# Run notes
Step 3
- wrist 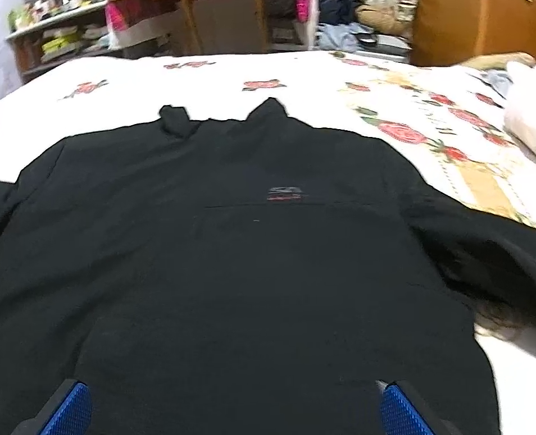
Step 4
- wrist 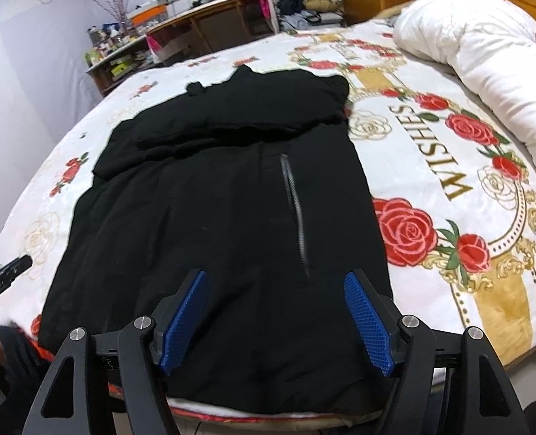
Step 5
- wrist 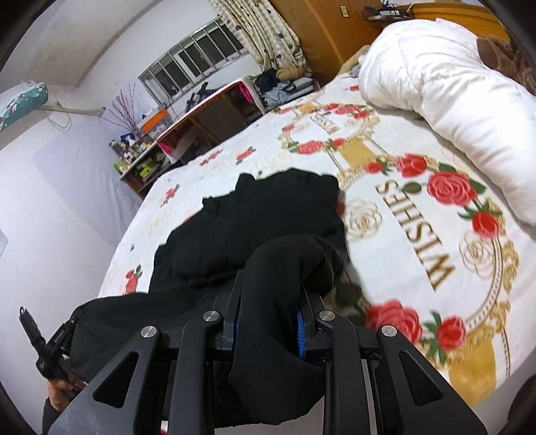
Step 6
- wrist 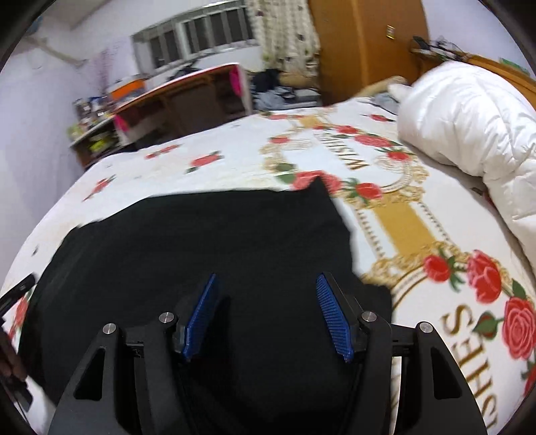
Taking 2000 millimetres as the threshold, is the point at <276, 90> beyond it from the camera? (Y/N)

N

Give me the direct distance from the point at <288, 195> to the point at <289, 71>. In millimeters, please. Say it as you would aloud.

one thousand five hundred fifty-seven millimetres

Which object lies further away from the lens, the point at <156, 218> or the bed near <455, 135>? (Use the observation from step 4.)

the bed near <455, 135>

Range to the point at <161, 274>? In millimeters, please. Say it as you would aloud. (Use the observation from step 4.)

two hundred twenty millimetres

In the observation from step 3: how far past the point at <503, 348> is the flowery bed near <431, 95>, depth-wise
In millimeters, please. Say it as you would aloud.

five hundred eighty-seven millimetres

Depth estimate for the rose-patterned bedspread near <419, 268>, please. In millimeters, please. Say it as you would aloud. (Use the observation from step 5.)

two hundred fifty-six millimetres

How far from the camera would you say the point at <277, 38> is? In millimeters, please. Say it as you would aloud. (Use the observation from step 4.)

nine hundred ninety-eight millimetres

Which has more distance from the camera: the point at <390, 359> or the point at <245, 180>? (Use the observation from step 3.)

the point at <245, 180>

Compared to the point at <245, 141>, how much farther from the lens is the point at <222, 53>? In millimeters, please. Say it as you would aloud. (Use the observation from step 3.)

one thousand two hundred fifty-two millimetres

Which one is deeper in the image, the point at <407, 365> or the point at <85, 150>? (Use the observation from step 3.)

the point at <85, 150>

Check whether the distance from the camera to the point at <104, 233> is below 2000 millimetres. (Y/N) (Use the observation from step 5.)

Y

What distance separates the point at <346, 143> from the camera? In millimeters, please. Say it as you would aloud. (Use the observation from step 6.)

five hundred eleven millimetres

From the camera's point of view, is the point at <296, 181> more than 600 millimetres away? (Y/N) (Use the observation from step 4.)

N

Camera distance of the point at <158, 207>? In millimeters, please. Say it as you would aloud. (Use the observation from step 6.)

two hundred twelve millimetres

